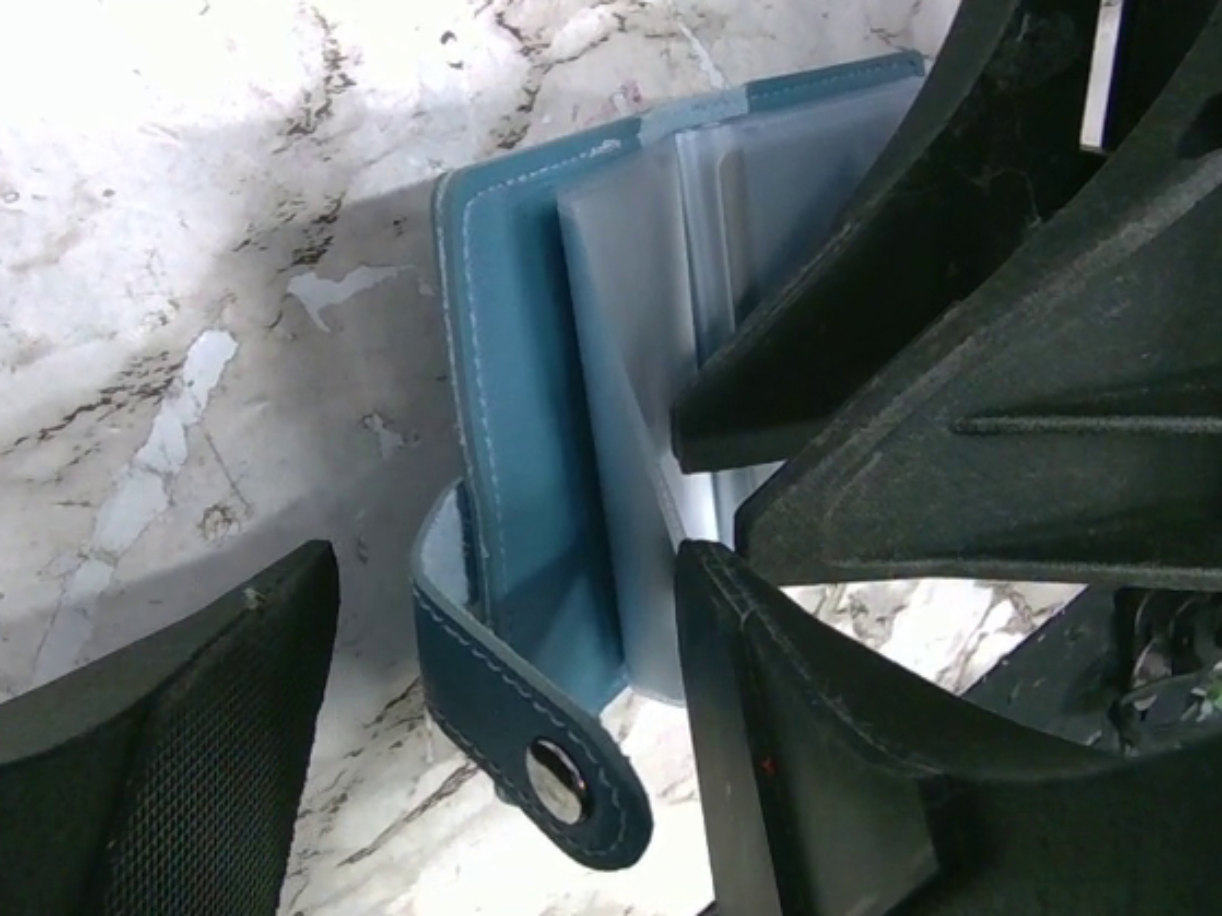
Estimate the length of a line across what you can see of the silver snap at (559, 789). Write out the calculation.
True span ≈ 1.2 cm
Edge pixels: (535, 740), (576, 822)
Apparent span = √((576 − 535)² + (822 − 740)²) = 92 px
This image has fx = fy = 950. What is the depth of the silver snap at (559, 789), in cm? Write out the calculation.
Depth = focal length × true span ÷ apparent span = 950 × 1.2 ÷ 92 = 12.4 cm
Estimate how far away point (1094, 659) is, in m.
0.349
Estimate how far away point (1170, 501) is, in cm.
13.8
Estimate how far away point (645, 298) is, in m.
0.161
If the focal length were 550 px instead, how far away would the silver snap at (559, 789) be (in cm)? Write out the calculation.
Depth = focal length × true span ÷ apparent span = 550 × 1.2 ÷ 92 = 7.2 cm
